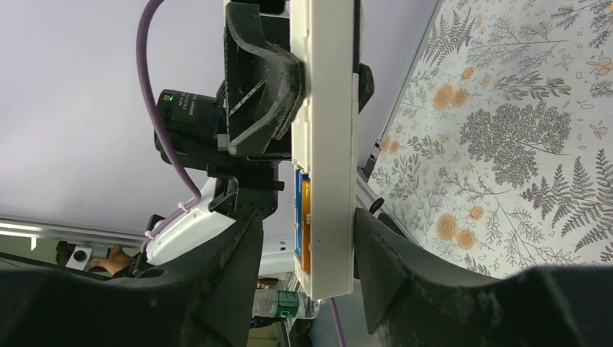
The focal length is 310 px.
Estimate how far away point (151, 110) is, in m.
0.250
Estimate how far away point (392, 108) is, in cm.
71.9
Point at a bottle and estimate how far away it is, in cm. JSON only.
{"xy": [275, 303], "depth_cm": 76.2}
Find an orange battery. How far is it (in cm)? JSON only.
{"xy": [305, 258], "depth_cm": 14.4}
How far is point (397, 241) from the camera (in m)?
0.100
